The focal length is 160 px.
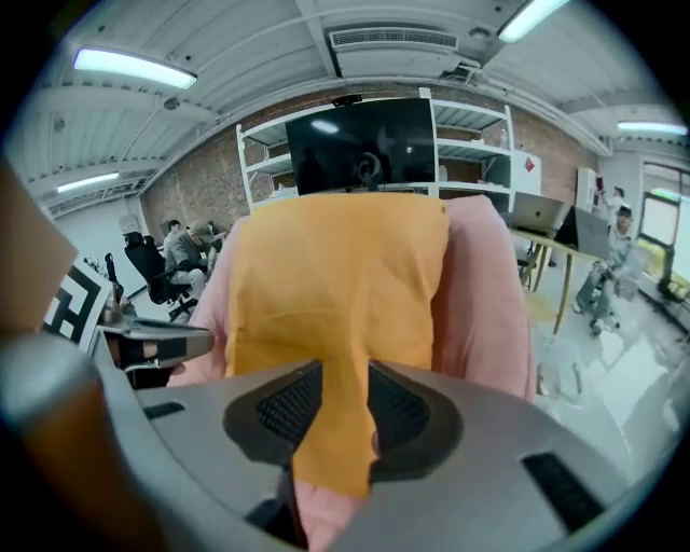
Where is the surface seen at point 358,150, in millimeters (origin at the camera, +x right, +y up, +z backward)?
(87, 1016, -1102)

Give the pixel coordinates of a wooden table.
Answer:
(562, 248)

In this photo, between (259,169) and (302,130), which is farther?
(259,169)

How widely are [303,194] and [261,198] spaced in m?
1.198

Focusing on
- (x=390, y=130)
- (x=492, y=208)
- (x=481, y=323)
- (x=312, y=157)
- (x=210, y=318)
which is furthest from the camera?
(x=312, y=157)

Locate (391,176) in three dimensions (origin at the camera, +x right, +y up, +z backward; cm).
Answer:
(35.7, 81.8, -116.3)

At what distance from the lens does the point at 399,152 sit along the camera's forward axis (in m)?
1.059

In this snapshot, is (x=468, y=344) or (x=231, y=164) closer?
(x=468, y=344)

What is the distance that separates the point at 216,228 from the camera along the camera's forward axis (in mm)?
2370

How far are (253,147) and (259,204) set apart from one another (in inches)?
45.12

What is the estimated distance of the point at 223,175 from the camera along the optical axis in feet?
6.443

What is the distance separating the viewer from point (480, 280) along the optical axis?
188 millimetres

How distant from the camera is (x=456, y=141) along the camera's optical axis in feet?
3.582

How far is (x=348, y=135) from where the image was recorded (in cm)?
104.9

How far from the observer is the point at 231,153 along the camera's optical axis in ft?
5.941

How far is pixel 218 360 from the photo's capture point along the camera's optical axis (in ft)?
0.954

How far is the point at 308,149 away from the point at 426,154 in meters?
0.958

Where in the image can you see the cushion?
(333, 291)

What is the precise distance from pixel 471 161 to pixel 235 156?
10.983 feet
